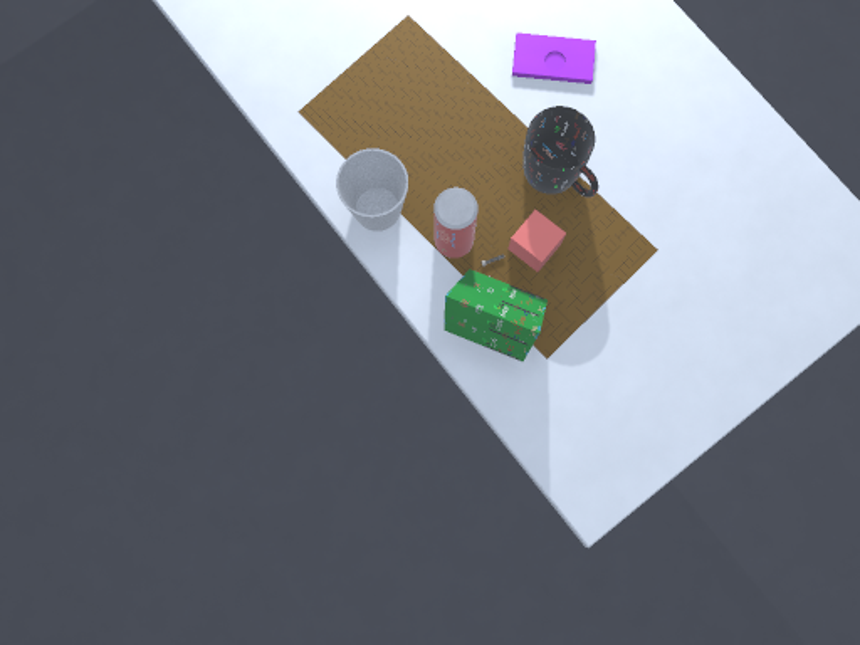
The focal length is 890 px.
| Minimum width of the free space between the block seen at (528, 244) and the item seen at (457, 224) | 4.7 centimetres |
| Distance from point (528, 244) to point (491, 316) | 19.0 centimetres |
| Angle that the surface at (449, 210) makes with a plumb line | 89° |
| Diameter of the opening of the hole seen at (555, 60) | 3.0 centimetres |
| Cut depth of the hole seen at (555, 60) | 0.3 centimetres |
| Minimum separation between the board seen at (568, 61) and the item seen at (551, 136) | 9.2 centimetres |
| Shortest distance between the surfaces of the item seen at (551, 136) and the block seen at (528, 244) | 3.9 centimetres |
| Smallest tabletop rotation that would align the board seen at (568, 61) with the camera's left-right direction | 6° |
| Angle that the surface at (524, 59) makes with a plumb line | 90° |
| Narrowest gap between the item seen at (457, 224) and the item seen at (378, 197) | 4.1 centimetres |
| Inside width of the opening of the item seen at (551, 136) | 8.4 centimetres |
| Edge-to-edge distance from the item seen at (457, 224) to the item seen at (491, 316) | 1.9 centimetres |
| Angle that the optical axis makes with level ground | 78° |
